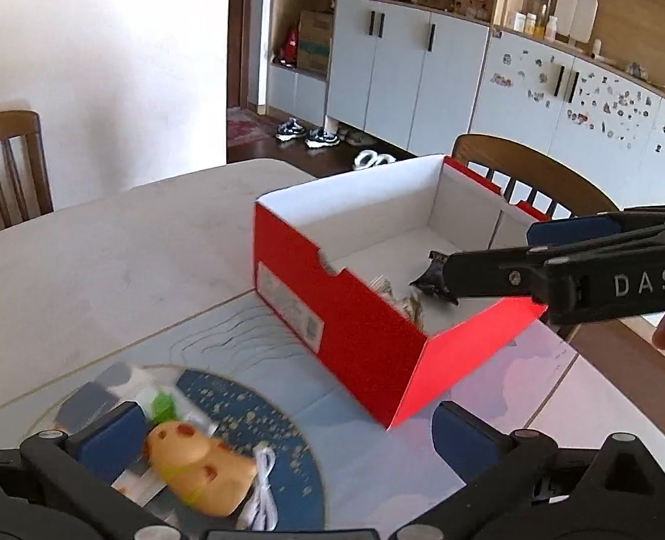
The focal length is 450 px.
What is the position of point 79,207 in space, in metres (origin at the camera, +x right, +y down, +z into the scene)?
(-0.349, -0.093, 0.548)

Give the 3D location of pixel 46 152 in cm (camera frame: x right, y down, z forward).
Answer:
(-76.2, -33.4, 100.2)

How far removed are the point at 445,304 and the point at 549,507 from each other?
42.0 centimetres

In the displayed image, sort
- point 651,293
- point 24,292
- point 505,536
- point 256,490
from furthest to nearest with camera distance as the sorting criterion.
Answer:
point 24,292
point 256,490
point 651,293
point 505,536

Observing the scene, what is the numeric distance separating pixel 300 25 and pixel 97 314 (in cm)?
267.8

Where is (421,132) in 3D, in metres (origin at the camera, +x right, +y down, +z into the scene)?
(0.471, -0.722, 2.243)

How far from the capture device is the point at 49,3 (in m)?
0.79

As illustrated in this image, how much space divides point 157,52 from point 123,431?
4.104 ft

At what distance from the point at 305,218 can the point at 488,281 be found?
0.29 m

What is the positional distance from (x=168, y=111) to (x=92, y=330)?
3.336ft

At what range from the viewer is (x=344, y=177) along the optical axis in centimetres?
45.2

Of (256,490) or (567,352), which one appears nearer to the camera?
(256,490)

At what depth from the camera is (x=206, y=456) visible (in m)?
0.26

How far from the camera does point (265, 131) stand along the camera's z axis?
2.84 meters

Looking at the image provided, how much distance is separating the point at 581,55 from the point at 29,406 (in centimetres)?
203.7

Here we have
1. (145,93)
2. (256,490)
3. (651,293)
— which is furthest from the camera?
(145,93)

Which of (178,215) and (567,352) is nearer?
(567,352)

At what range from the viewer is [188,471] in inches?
9.66

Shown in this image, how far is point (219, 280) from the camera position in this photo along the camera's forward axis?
46.7 cm

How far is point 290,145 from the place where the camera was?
8.888ft

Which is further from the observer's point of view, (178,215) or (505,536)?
(178,215)

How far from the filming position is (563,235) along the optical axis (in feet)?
0.73

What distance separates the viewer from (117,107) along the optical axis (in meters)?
1.09
